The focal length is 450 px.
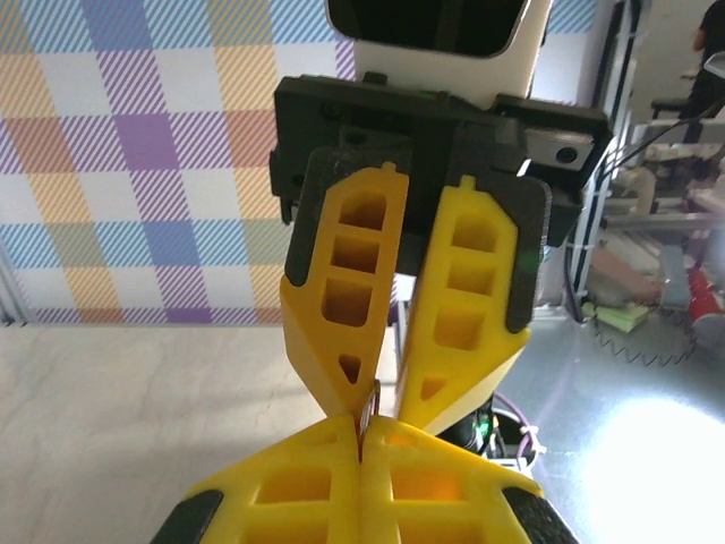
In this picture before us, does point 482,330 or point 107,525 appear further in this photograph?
point 107,525

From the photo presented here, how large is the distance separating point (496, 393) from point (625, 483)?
0.17 metres

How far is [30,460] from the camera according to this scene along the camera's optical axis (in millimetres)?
524

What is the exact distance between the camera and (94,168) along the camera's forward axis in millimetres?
726

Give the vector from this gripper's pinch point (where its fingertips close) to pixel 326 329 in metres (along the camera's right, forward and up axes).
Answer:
(-0.007, 0.006, 0.023)

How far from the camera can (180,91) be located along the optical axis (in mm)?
664

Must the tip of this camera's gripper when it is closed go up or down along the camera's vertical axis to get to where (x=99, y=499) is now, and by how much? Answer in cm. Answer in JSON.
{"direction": "down", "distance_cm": 20.9}

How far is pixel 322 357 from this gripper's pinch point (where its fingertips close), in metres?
0.02

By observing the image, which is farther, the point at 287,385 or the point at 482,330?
the point at 287,385

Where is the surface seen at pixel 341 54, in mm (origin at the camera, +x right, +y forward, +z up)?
(-21, 632, 312)

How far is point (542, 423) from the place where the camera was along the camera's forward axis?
1.799ft

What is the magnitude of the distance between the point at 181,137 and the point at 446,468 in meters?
0.73

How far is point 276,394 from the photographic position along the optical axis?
611 millimetres

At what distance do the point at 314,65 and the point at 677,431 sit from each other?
2.209 ft

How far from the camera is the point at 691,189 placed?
1.13 meters

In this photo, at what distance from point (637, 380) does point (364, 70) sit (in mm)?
645

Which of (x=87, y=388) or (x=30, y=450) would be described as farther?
(x=87, y=388)

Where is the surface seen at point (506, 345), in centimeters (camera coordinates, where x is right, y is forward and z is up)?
(3.3, 9.8, -1.6)

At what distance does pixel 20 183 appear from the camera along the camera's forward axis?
29.20 inches

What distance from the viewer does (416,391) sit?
0.311 feet

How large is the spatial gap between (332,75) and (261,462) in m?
0.66

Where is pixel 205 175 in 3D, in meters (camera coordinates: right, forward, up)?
(-0.245, 0.724, 0.160)

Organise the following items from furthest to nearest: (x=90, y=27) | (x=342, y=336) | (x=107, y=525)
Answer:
1. (x=90, y=27)
2. (x=107, y=525)
3. (x=342, y=336)

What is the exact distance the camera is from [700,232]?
1066mm

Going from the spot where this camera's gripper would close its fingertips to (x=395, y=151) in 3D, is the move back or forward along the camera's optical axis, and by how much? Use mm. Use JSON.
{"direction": "forward", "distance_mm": 23}

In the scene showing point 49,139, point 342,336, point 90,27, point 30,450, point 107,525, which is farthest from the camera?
point 49,139

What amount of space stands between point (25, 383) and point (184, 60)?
20.77 inches
